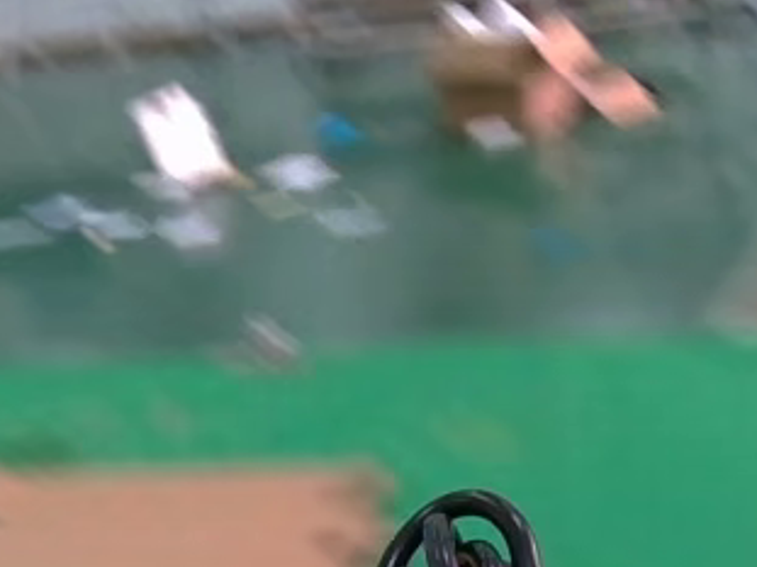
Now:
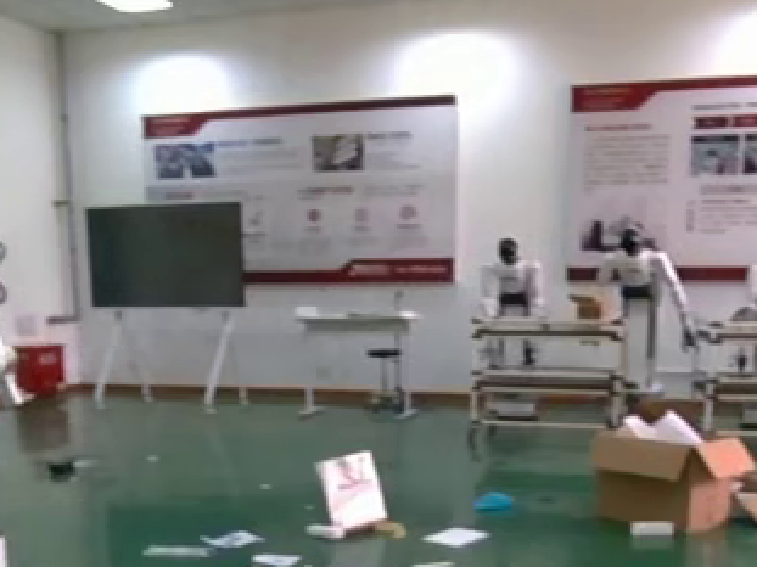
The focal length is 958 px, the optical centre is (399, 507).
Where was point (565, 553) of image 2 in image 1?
[415, 177]
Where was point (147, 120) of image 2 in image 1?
out of view
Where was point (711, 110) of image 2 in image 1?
out of view
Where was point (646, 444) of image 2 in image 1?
[484, 45]
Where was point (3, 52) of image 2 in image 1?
out of view
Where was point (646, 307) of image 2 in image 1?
out of view
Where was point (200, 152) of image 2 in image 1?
out of view
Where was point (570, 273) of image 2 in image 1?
out of view
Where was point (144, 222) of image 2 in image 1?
out of view
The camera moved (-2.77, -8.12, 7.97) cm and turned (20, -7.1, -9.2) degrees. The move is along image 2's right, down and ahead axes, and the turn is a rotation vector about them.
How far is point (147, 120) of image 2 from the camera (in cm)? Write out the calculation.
Same point in image 1: out of view, so can't triangulate
Depth by eye ≈ 715.9 cm
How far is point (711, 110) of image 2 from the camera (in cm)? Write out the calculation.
Same point in image 1: out of view, so can't triangulate
Depth by eye ≈ 628.9 cm
